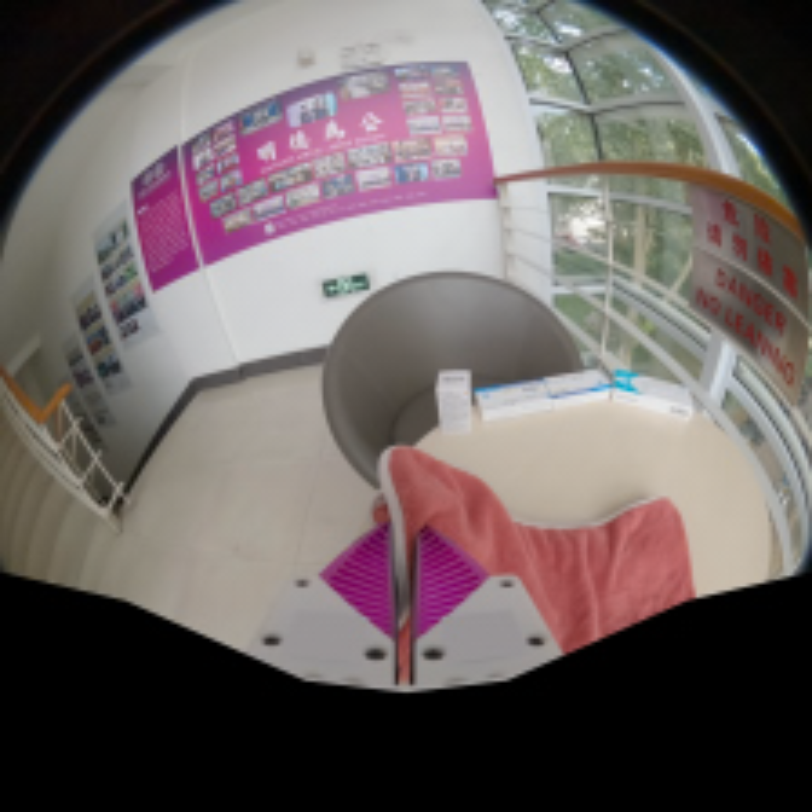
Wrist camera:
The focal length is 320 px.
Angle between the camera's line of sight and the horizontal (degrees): 35 degrees
